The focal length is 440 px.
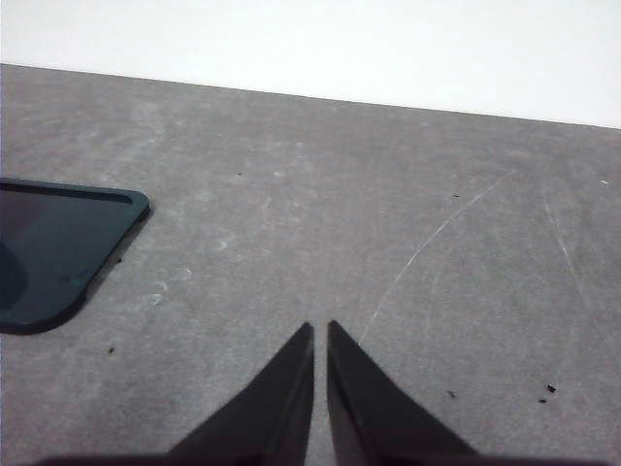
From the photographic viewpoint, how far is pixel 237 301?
298 mm

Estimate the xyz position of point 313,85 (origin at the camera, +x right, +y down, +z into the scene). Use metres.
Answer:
(-0.007, -0.219, 0.659)

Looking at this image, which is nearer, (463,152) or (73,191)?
(73,191)

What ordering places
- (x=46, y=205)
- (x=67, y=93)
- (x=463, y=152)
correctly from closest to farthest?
(x=46, y=205) → (x=463, y=152) → (x=67, y=93)

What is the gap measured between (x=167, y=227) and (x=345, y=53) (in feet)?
1.318

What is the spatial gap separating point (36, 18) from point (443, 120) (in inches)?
24.30

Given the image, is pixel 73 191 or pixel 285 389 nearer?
pixel 285 389

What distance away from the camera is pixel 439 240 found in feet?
1.256

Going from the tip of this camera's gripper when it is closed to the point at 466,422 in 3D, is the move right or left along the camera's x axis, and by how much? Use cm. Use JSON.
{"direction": "right", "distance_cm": 7.8}

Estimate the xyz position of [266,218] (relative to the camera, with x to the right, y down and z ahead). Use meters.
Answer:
(-0.046, -0.011, 0.387)

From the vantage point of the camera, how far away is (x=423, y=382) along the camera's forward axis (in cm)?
25.5

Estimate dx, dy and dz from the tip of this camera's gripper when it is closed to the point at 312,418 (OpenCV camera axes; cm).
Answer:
(-0.4, 6.8, 10.6)

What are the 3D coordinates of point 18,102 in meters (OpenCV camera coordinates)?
(-0.381, -0.164, 0.557)

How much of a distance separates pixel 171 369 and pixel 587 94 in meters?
0.671

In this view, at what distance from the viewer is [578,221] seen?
0.432 metres

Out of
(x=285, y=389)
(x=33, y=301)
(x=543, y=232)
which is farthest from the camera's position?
(x=543, y=232)

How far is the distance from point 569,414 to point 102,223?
346 millimetres

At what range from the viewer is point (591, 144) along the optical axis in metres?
0.625

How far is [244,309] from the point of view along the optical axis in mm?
292

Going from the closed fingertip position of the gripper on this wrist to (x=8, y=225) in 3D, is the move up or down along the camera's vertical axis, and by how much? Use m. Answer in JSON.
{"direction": "up", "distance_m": 0.034}

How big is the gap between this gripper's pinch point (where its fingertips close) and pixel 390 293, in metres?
0.203

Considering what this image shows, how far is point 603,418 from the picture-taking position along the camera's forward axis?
0.246m

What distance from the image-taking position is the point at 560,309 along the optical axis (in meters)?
0.321

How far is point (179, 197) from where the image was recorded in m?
0.403

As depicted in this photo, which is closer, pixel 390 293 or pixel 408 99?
pixel 390 293

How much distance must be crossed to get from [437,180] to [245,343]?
304 millimetres

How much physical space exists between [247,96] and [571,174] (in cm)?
45.5
